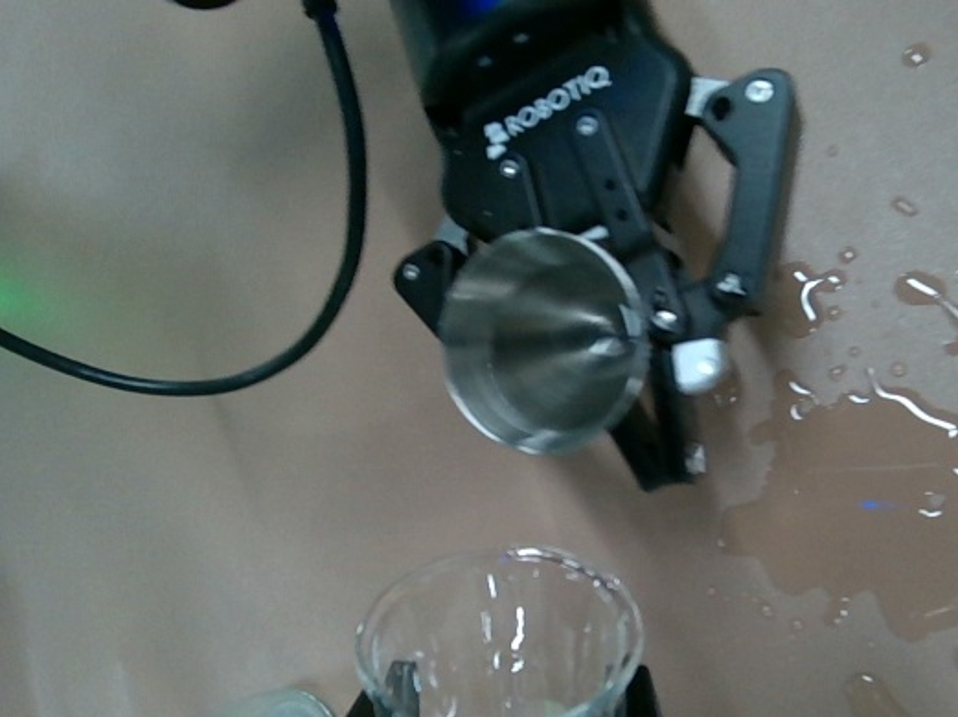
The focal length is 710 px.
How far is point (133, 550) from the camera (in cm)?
41.7
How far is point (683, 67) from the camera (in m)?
0.182
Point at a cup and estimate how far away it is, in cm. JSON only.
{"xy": [499, 657], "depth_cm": 16.0}
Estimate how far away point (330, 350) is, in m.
0.363
